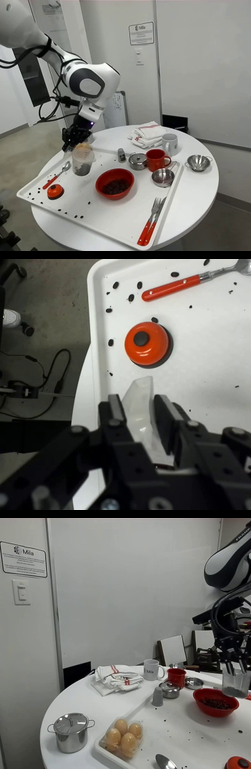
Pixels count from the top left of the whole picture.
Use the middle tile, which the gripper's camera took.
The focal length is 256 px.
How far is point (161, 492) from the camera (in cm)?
7.8
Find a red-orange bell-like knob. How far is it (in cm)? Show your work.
Position in the image: (147, 344)
Edges: (125, 351), (168, 335)
Size in pixels = √((168 - 125)² + (351 - 335)²) = 46 px
True size ≈ 6.5 cm
Depth = focal length × true size / size in pixels = 256 × 6.5 / 46 = 36.2 cm
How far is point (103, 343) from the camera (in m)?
0.44
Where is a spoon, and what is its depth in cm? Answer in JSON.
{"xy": [173, 289], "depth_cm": 38.7}
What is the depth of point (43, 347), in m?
1.52
